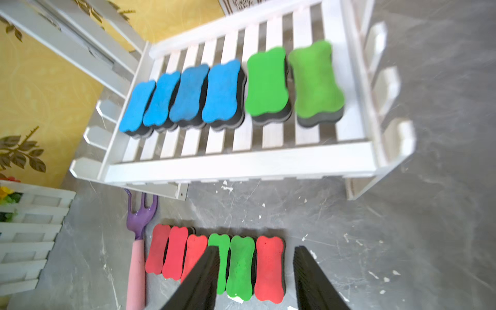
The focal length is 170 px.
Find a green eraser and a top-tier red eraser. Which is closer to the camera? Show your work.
Green eraser: at (319, 105), depth ≈ 13.6 cm
Top-tier red eraser: at (269, 284), depth ≈ 22.5 cm
Comparison: 13.6 < 22.5
Closer: green eraser
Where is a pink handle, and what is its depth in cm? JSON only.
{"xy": [138, 291], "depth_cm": 28.5}
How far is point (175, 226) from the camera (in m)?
0.299
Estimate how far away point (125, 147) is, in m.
0.229
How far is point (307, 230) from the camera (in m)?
0.248
